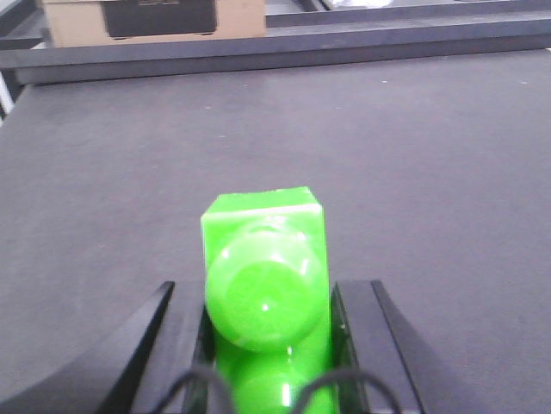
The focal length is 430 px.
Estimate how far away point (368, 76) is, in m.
1.014
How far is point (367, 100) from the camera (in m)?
0.914
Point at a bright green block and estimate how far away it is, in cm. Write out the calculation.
Position in the image: (267, 291)
Edge pixels: (207, 306), (328, 297)
Size in the image = √((328 − 207)² + (306 − 297)²) = 121 px
True size ≈ 2.9 cm
Depth = focal length × true size ÷ size in the image = 430 × 2.9 ÷ 121 = 10.3 cm
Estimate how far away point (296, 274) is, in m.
0.098
